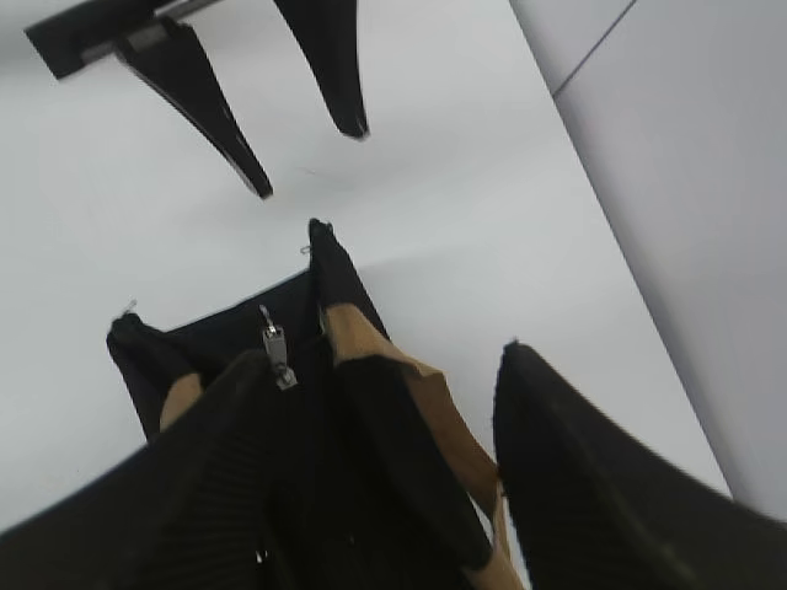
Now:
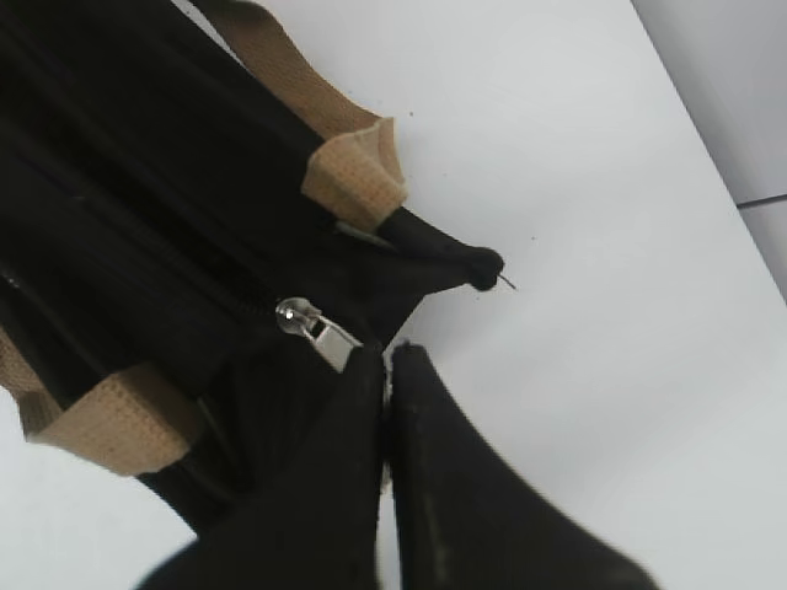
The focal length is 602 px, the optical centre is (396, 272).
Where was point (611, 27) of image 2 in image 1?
[644, 358]
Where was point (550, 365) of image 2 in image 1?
out of view
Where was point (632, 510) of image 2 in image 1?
out of view
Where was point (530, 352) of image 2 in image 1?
out of view
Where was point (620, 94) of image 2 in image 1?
[649, 407]
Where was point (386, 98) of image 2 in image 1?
[481, 386]
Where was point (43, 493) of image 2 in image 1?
out of view
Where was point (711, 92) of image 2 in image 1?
[715, 418]
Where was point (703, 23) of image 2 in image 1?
[711, 371]
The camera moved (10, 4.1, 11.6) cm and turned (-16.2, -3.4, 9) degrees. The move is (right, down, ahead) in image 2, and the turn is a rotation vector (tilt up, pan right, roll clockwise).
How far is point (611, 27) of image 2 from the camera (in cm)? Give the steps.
Same point in image 1: (644, 358)
Lens distortion: small
With the camera's turn undone = (644, 358) rotated by (16.2, 3.4, -9) degrees = (687, 143)
Disparity in y = 143 - 27 = 116 px
Pixels from centre = 143 - 272 = -129 px
Depth = (focal length × move down - pixels from centre × move ahead) / disparity = (602 × 4.1 - (-129) × 11.6) / 116 = (2468.2 - (-1496.4)) / 116 = 3964.6 / 116 = 34.2 cm
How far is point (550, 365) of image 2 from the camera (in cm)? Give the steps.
Same point in image 1: out of view, so can't triangulate
Estimated depth ≈ 35.5 cm
